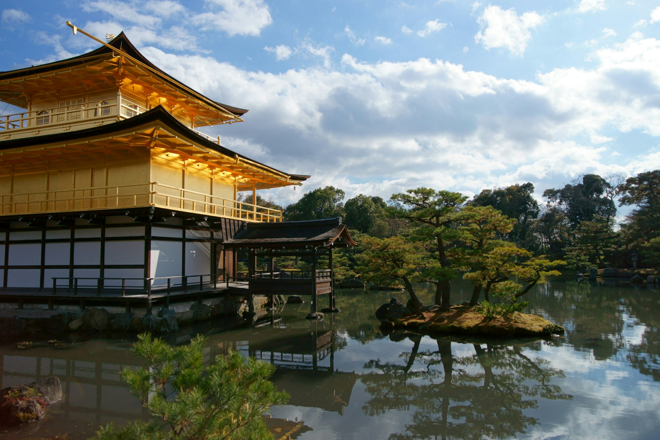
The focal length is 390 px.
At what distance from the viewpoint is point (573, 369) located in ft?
29.1

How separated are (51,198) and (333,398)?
14465 mm

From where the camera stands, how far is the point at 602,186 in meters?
42.2

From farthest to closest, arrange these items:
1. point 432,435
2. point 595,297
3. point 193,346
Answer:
point 595,297, point 432,435, point 193,346

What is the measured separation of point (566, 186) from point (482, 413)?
43649 mm

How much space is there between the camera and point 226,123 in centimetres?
2052

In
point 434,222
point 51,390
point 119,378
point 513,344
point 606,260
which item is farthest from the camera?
point 606,260

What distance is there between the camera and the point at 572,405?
276 inches

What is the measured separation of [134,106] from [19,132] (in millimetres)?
5166

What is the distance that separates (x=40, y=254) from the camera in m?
15.5

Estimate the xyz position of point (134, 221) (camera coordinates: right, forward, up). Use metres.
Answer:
(-7.01, 13.92, -0.06)

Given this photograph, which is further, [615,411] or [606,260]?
[606,260]

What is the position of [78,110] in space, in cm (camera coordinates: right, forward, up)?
(-1023, 1582, 445)

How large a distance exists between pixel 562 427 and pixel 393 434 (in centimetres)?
270

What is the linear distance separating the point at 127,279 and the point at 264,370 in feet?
35.5

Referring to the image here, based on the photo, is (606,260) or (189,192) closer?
(189,192)

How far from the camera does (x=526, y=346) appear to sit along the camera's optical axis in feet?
36.0

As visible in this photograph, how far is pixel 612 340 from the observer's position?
11.6m

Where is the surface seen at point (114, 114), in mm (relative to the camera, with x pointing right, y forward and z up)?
(-8444, 15172, 4136)

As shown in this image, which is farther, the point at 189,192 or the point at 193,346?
the point at 189,192

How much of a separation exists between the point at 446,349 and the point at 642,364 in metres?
4.45

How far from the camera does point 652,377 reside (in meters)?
8.34

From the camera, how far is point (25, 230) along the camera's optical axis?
1591 centimetres
